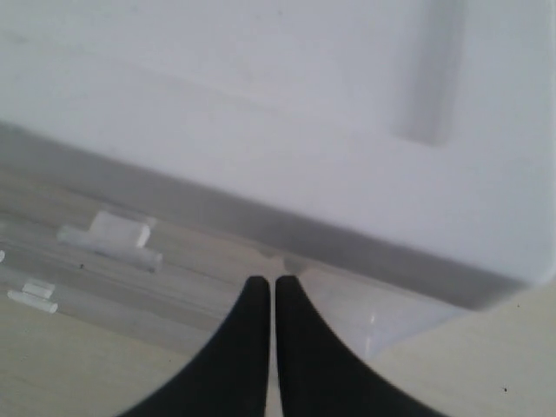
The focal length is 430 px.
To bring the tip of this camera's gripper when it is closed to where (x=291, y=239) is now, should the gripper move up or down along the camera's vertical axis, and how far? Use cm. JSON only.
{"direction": "up", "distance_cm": 2.3}

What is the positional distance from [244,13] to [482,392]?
292mm

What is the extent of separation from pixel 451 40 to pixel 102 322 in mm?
269

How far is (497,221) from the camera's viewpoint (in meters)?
0.073

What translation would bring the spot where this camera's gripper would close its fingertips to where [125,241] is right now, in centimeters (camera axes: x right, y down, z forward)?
(-4.2, -1.7, 0.2)

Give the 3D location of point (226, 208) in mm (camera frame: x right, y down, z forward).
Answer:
(-9, 3, 76)

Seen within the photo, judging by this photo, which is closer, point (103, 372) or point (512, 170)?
point (512, 170)

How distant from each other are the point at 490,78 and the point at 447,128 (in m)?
0.017

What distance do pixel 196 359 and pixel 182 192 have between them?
1.18 inches

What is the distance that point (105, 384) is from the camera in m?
0.268

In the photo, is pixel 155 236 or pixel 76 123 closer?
pixel 76 123

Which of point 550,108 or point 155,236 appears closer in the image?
point 550,108

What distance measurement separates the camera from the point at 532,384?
0.288 meters

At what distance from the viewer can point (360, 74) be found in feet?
0.288

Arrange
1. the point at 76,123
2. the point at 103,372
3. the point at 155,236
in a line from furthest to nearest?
the point at 103,372, the point at 155,236, the point at 76,123

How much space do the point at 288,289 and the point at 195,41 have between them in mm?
61

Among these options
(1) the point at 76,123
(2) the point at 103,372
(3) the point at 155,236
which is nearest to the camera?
(1) the point at 76,123

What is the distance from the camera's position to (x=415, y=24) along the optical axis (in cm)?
9.6

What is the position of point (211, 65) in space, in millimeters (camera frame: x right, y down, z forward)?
(-13, -25, 86)

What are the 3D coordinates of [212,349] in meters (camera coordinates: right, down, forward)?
(-0.012, 0.030, 0.080)

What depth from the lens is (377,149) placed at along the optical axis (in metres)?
0.078

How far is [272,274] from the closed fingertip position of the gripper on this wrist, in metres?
0.019

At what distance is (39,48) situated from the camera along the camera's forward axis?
3.25 inches

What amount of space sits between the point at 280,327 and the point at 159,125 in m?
0.049

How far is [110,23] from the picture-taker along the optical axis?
89mm

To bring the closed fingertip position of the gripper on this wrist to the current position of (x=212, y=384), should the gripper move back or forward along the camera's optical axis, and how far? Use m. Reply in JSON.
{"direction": "back", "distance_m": 0.052}

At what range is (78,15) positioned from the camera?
0.090 m
